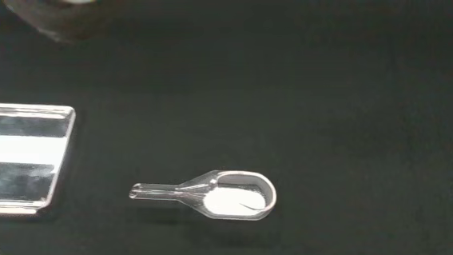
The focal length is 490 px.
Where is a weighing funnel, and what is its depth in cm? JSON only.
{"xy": [228, 195], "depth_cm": 36.2}
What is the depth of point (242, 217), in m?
0.361
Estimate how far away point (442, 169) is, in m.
0.391
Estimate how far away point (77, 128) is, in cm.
40.2
